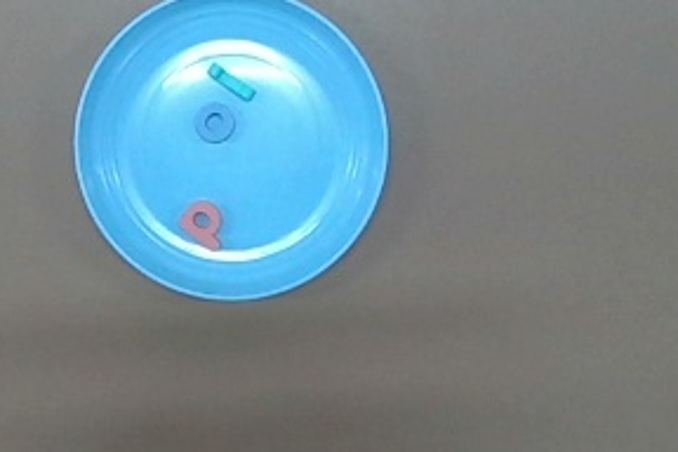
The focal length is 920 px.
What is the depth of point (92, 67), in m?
0.587
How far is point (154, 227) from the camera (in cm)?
59.7
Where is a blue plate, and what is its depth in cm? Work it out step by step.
Position in the image: (229, 121)
Endpoints: (121, 33), (341, 253)
Apparent size = √((341 − 121)² + (253 − 33)²) = 311 px
Physical size ≈ 19.6 cm
Depth = focal length × physical size ÷ apparent size = 920 × 19.6 ÷ 311 = 58.0 cm
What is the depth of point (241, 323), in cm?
61.7
